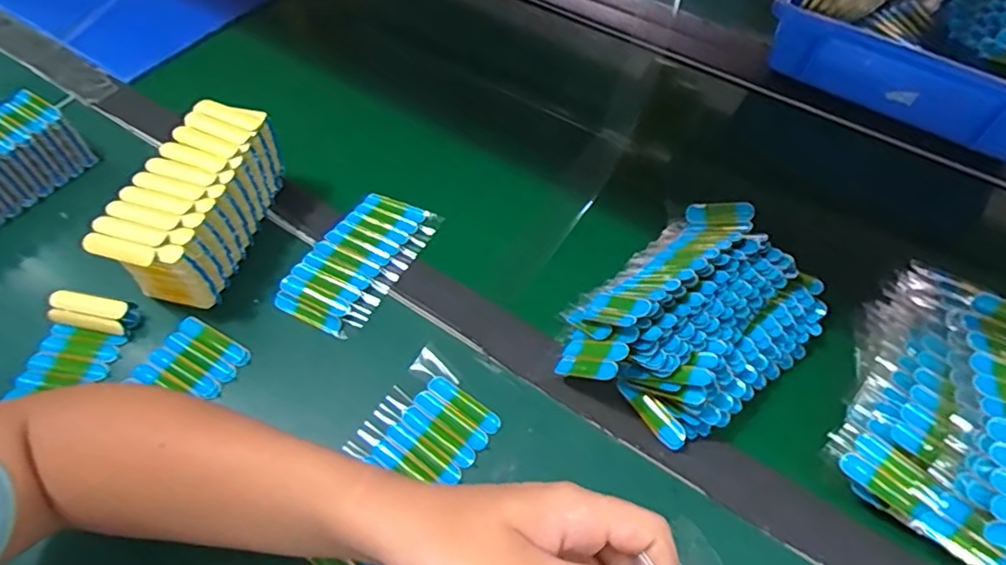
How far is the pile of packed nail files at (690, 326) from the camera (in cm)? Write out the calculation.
Opposite edges: (559, 376), (752, 206)
Actual size ≈ 19.6 cm
Size in the image = √((752 − 559)² + (376 − 206)²) = 257 px
Focal length ≈ 610 px
Distance from the camera = focal length × actual size / size in the image = 610 × 19.6 / 257 = 46.5 cm
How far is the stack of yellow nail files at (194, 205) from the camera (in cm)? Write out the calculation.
Opposite edges: (265, 112), (137, 285)
Actual size ≈ 17.9 cm
Size in the image = √((265 − 137)² + (285 − 112)²) = 215 px
Distance from the camera = focal length × actual size / size in the image = 610 × 17.9 / 215 = 50.8 cm
